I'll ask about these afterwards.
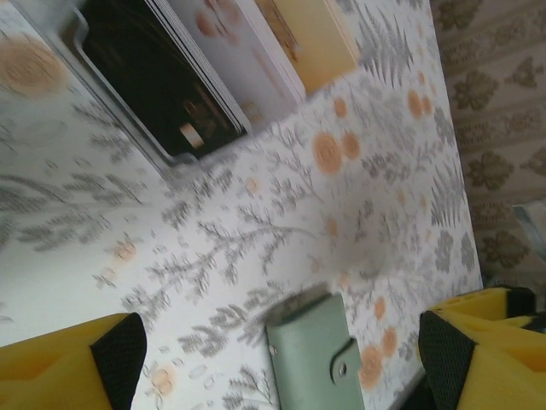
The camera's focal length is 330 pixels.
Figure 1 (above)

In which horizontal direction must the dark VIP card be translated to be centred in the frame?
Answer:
right
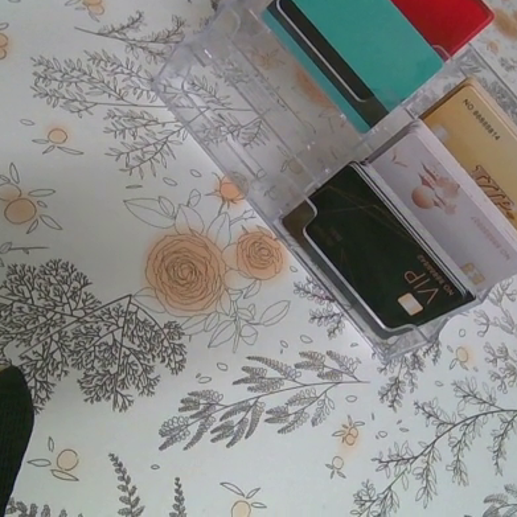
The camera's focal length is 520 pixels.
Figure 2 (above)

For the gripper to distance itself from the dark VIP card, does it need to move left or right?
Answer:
left
